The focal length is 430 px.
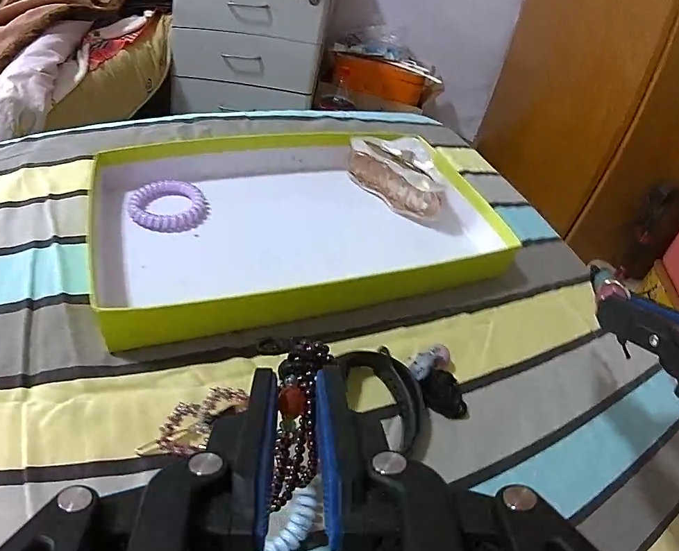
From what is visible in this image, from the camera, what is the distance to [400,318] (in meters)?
0.260

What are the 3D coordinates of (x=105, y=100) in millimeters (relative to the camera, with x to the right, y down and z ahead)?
(-484, -371, 747)

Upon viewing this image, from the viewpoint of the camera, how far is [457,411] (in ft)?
0.708

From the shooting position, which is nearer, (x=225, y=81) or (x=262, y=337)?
(x=262, y=337)

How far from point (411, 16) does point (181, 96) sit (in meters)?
0.812

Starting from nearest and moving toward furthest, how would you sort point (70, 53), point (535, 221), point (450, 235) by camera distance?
point (450, 235)
point (535, 221)
point (70, 53)

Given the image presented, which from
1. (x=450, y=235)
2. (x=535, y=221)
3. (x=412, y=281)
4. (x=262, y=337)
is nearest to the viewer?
(x=262, y=337)

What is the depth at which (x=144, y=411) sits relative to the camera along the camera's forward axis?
17.9 centimetres

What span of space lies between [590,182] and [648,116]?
191mm

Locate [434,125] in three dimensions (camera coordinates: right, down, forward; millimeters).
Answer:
(117, -180, 486)

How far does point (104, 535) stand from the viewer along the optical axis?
0.058 m

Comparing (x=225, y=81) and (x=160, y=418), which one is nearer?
(x=160, y=418)

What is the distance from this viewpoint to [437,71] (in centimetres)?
137.4

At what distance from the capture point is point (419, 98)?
1241 mm

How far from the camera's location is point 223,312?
20.3 centimetres

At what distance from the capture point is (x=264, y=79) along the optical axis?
990 mm

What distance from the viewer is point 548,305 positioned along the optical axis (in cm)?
30.1

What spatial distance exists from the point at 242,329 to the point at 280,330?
2.1 centimetres

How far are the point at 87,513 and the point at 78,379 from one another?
0.147 metres

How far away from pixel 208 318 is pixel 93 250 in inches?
3.02

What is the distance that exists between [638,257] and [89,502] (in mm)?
1051

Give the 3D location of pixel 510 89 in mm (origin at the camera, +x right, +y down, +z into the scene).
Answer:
(572, -597, 1223)
